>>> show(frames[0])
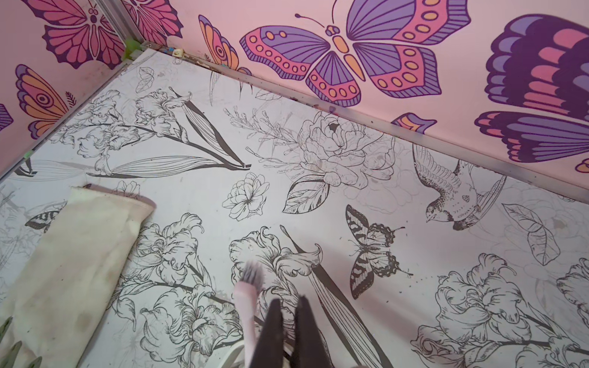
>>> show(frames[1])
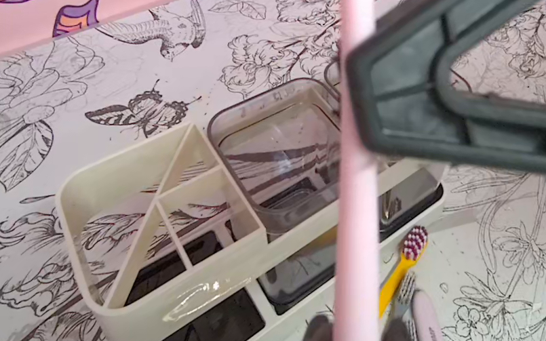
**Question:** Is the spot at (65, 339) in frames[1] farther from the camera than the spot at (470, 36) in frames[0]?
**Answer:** Yes.

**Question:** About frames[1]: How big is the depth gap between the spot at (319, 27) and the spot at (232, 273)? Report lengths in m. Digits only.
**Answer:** 0.27

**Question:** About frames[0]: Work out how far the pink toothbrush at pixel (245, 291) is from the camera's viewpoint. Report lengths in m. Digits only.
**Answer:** 0.11

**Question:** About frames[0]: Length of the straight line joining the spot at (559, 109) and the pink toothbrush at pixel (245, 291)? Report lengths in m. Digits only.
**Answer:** 0.36

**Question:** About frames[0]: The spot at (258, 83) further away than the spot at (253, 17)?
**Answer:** Yes.

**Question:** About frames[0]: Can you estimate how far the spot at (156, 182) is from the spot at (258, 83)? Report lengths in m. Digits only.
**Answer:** 0.22

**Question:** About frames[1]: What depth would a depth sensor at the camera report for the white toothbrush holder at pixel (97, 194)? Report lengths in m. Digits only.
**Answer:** 0.25

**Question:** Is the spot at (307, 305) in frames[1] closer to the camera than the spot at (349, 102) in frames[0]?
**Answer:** Yes.

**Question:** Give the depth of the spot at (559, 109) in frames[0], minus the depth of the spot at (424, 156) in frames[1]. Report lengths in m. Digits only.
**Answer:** 0.20

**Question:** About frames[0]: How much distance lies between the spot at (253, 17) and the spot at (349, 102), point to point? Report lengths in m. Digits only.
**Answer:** 0.19

